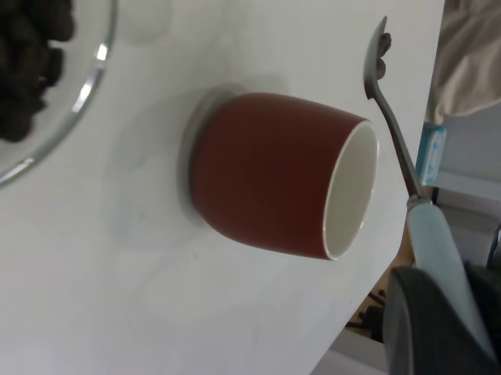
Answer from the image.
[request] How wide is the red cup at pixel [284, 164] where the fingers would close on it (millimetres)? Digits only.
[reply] 116
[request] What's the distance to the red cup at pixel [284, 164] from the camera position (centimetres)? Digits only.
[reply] 24.7
